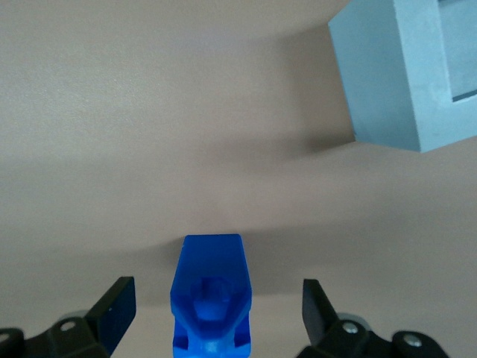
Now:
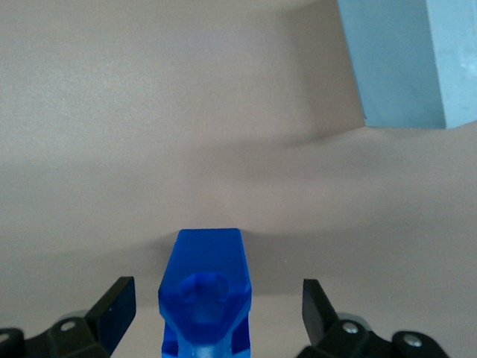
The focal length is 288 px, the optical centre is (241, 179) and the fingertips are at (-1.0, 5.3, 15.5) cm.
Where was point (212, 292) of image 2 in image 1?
[217, 293]
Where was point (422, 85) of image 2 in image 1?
[401, 113]
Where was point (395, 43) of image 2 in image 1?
[378, 75]
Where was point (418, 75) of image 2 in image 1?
[397, 105]
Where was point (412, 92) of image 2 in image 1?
[393, 118]
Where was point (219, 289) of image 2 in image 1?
[223, 291]
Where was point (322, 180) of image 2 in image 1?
[316, 189]
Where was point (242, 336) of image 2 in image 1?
[244, 332]
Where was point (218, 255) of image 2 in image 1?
[222, 259]
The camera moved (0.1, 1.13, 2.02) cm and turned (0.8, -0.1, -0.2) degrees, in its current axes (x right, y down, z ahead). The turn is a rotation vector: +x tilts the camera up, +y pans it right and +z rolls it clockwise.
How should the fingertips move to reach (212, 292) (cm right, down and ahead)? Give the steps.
Match in image 1: (217, 293)
Lens distortion: small
Corrected for the turn = (217, 293) rotated by (-0.8, 0.1, 0.2) degrees = (217, 298)
Shift in y = 298 - 292 = 6 px, too small to triangulate
Estimated depth: about 14.9 cm
Right of the camera = (x - centre x) * depth / focal length = (212 - 241) * 14.9 / 288 = -1.5 cm
Down from the camera = (y - centre y) * depth / focal length = (292 - 179) * 14.9 / 288 = 5.8 cm
Offset = (right, down, depth) - fingertips = (-1.5, 5.8, 14.9) - (-1.0, 5.3, 15.5) = (-0.5, 0.5, -0.6) cm
Between the fingers? yes
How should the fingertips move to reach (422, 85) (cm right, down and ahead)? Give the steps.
Match in image 1: (401, 113)
Lens distortion: small
Corrected for the turn = (401, 113) rotated by (-0.8, 0.1, 0.2) degrees = (401, 118)
Shift in y = 118 - 85 = 33 px
Pixels from centre = 118 - 179 = -61 px
Depth = (focal length * move down - pixels from centre * move ahead) / shift = (288 * 1.13 - (-61) * 2.02) / 33 = (325.44 - (-123.22)) / 33 = 448.66 / 33 = 13.6 cm
Right of the camera: about 8.7 cm
Down from the camera: about -4.5 cm
Offset = (right, down, depth) - fingertips = (8.7, -4.5, 13.6) - (-1.0, 5.3, 15.5) = (9.7, -9.8, -1.9) cm
Between the fingers? no
